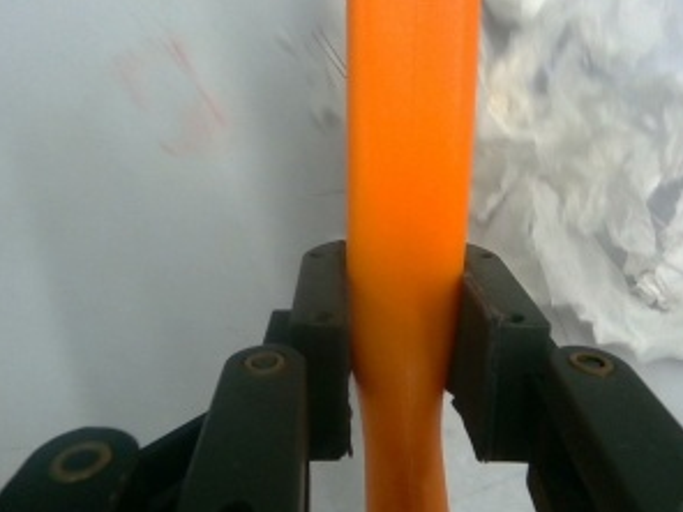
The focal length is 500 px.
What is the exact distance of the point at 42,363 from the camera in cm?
18.2

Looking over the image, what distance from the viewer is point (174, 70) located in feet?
0.664

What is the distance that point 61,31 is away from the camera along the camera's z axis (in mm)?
209

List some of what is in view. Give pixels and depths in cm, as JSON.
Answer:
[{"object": "paper", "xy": [626, 211], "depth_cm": 17.9}, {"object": "brush handle", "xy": [414, 153], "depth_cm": 8.2}]

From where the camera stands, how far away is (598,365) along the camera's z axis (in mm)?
71

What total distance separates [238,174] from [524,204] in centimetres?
10.7

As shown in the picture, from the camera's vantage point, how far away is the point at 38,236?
0.629ft

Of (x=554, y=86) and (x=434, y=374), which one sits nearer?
(x=434, y=374)

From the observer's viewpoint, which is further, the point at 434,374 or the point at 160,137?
the point at 160,137

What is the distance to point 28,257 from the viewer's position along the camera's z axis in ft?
0.624

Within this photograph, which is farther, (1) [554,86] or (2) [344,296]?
(1) [554,86]

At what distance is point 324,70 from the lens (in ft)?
0.653

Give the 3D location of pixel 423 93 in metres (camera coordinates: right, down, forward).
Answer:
(0.013, -0.026, 0.080)

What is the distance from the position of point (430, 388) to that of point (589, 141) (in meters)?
0.139

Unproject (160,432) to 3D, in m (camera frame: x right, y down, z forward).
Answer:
(-0.062, 0.061, 0.174)

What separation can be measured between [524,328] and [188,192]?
149 millimetres

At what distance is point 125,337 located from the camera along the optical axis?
0.182m

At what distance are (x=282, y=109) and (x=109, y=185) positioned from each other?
7.3 centimetres
